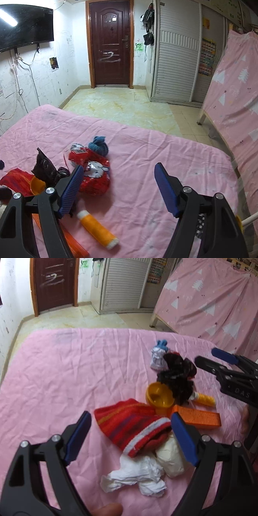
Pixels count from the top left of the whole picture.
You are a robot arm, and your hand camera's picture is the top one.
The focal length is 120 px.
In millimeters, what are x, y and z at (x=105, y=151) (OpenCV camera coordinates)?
(-38, 37, 190)

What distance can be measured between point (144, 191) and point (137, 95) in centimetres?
220.9

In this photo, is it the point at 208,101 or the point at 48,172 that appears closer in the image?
the point at 48,172

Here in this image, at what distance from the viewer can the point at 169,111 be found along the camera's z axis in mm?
1857

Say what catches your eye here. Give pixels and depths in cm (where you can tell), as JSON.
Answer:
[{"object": "yellow tube", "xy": [97, 228], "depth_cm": 9.9}, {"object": "blue knitted ball", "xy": [99, 147], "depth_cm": 18.3}, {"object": "pink curtained bunk", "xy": [246, 95]}, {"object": "red wrapper", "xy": [95, 174], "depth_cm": 13.8}, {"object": "white rail", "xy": [257, 215]}, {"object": "black spiky disc", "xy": [200, 222]}]

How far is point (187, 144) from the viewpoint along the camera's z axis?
22.6cm

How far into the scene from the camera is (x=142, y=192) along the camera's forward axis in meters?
0.154

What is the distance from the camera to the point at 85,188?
12.5cm

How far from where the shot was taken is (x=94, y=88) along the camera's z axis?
8.080 feet

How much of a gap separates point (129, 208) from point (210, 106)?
5.362ft

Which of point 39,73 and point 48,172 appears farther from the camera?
point 39,73

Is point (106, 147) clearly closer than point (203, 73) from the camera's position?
Yes

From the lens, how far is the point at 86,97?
2.112 meters

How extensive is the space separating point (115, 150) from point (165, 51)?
1863 mm

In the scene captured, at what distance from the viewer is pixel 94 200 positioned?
0.454 ft

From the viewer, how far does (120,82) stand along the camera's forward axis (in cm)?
246.6

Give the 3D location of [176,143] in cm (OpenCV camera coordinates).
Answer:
(9.6, 2.7, 22.9)

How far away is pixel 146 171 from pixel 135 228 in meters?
0.090
